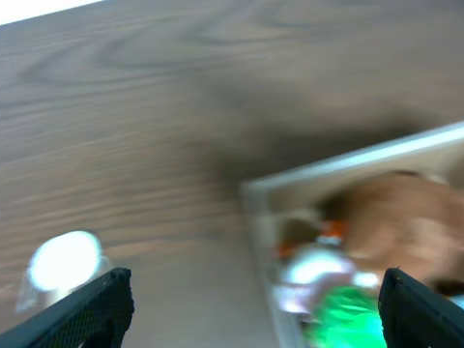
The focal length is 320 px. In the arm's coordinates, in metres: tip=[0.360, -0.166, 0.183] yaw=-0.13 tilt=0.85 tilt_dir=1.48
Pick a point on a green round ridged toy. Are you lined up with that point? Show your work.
Green round ridged toy: pixel (346, 328)
Going straight down, the gripper lands at: (257, 299)
Offset right in the image ≈ 0.054 m
Offset up in the image ≈ -0.017 m
Image right, in the arm's axes = (cos(yaw), sin(yaw)) = (cos(-0.13), sin(-0.13)) = (0.992, -0.130)
Image up, in the arm's axes = (-sin(yaw), cos(yaw)) = (0.130, 0.992)
Move = offset right * image right + offset up * image up = 0.054 * (0.992, -0.130) + (-0.017) * (0.130, 0.992) = (0.051, -0.024) m
Goal = tip + move = (0.360, -0.166) + (0.051, -0.024) = (0.411, -0.190) m
Distance to move = sqrt(0.051^2 + (-0.024)^2) = 0.056 m
Lined up (within 0.02 m)? 0.056 >= 0.02, so no
